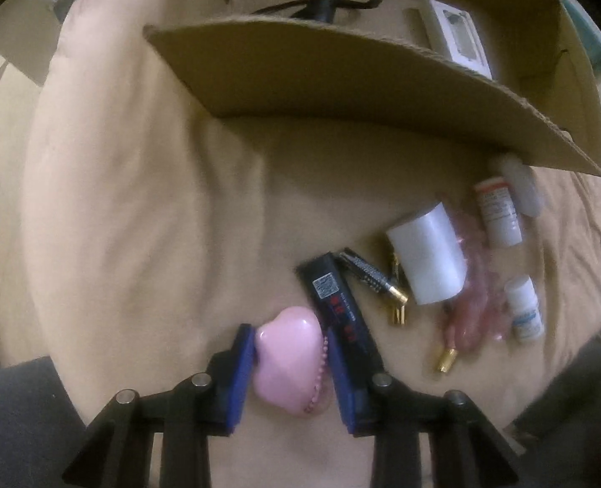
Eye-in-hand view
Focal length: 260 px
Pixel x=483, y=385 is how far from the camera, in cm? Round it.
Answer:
~14 centimeters
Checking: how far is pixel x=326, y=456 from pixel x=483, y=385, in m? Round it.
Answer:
~0.12 meters
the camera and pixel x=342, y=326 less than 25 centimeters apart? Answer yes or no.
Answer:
yes
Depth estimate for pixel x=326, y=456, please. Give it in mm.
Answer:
~119 millimeters
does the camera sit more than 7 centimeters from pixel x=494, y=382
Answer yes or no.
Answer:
yes
